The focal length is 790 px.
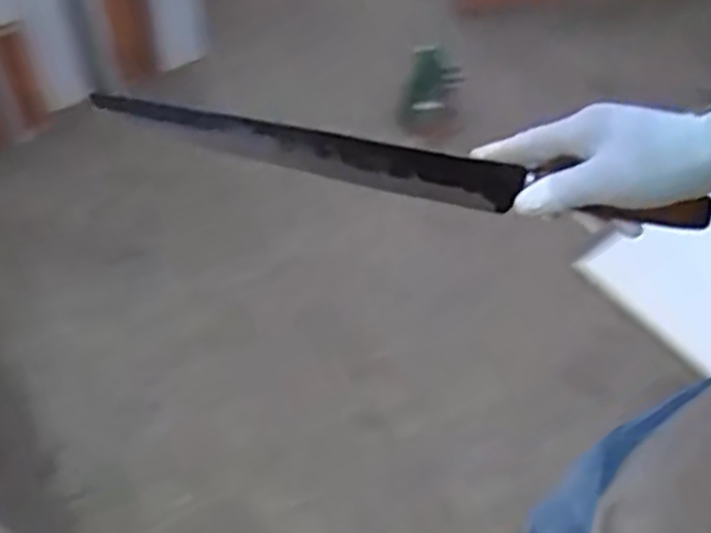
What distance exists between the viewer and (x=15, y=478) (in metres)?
1.399

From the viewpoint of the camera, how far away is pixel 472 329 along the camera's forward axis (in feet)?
5.253

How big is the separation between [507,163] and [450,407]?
1.016 m

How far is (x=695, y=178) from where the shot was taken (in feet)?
1.730

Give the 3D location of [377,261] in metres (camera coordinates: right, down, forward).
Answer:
(0.043, -0.010, 1.588)

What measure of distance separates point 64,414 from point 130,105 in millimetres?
1082

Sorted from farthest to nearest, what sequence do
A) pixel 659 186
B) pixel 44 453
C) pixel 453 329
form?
pixel 453 329, pixel 44 453, pixel 659 186

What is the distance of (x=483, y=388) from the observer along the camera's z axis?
1.549 metres

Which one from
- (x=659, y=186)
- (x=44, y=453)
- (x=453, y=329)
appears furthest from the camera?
(x=453, y=329)

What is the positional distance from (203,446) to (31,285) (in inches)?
19.42

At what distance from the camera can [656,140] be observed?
1.727 feet

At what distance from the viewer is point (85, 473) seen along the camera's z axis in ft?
4.673

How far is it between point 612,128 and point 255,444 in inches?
42.04

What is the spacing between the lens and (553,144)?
0.552m

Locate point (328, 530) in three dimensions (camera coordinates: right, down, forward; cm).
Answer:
(-4.7, 45.6, 137.0)

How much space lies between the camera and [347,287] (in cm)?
156.4

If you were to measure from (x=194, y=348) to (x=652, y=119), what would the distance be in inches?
51.09

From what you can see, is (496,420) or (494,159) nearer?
(494,159)

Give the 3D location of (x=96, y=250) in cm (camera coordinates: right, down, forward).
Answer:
(-57.3, -3.6, 173.5)

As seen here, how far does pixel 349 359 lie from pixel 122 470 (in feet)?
1.550

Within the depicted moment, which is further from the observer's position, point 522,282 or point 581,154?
point 522,282

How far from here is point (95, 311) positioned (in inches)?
65.05

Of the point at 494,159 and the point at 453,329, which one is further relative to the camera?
the point at 453,329
